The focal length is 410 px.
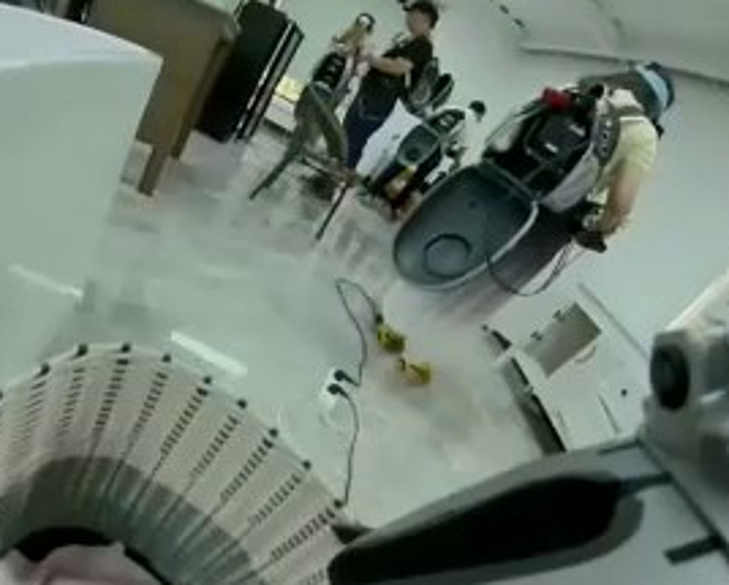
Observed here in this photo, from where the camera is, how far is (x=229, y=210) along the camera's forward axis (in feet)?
6.205

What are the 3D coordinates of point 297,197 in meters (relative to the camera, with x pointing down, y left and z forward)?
(-0.656, 0.425, 2.888)

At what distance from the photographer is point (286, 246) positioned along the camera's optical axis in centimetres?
197.0

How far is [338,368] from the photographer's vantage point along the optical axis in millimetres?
1383

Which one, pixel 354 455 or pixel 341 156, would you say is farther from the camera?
pixel 341 156

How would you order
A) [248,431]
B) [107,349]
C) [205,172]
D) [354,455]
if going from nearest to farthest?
[107,349]
[248,431]
[354,455]
[205,172]

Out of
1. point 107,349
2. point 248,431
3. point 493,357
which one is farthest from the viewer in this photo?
point 493,357

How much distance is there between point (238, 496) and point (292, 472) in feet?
0.231

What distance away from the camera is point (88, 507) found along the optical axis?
324 millimetres

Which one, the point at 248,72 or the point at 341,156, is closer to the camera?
the point at 341,156

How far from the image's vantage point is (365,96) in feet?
9.619

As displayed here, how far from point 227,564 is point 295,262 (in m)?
1.608

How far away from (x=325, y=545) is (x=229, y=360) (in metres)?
0.801

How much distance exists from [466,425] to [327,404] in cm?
82.6

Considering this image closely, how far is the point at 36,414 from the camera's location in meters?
0.220

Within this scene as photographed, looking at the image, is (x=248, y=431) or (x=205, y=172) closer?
(x=248, y=431)

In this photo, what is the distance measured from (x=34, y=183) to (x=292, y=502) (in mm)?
411

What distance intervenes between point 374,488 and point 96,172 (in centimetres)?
96.5

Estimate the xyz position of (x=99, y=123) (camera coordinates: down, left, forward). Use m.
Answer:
(-0.254, 0.329, 0.485)

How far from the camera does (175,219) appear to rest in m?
1.480

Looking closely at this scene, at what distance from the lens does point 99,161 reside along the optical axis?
0.567 metres

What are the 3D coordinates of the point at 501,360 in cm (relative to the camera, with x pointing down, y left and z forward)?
(39.3, -87.5, 271.1)

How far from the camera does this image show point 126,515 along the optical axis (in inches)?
13.48
